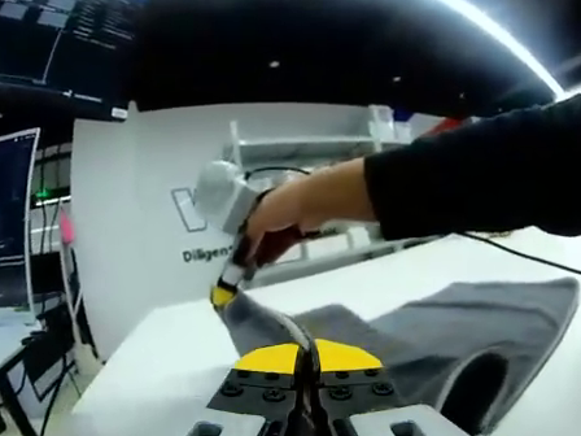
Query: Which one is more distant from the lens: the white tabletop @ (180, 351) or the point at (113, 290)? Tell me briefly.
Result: Looks like the point at (113, 290).
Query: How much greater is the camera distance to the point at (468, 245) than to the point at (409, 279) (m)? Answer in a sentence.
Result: The point at (468, 245) is farther by 0.26m.
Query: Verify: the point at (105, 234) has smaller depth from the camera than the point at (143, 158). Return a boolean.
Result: true
